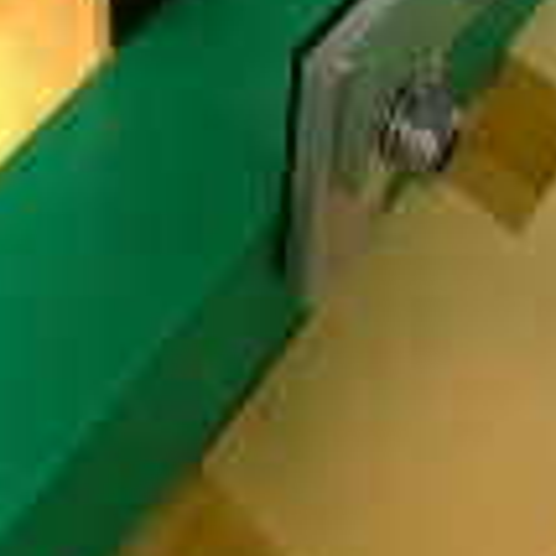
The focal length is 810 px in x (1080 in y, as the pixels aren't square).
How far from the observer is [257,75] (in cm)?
13.6

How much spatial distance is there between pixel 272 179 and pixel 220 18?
0.028m

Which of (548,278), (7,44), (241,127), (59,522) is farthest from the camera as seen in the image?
(7,44)

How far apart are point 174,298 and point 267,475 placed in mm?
40

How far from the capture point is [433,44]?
0.391 feet

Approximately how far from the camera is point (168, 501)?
0.151m

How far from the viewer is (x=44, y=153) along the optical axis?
0.419 feet

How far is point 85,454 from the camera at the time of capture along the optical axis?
0.109 m

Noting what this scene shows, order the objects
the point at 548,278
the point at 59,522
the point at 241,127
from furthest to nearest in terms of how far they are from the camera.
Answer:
the point at 548,278, the point at 241,127, the point at 59,522

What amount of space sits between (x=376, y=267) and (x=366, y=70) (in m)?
0.059

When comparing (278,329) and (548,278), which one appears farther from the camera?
(548,278)

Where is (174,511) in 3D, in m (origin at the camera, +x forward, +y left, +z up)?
(0.151, 0.020, -0.033)

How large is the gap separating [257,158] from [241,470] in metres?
0.044

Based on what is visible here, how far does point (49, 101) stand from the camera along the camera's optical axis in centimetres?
19.4

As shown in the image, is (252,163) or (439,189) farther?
(439,189)

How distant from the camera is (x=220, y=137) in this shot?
0.131m

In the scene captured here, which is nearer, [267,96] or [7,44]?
[267,96]

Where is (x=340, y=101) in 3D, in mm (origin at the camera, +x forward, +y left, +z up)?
(109, -8, 17)

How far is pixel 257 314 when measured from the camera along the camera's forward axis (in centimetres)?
13.6

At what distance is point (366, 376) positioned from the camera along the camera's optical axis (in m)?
0.155

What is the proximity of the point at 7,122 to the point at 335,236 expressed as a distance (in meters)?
0.101

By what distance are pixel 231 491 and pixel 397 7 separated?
0.068 metres

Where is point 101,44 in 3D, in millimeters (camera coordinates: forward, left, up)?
(144, 32, 31)
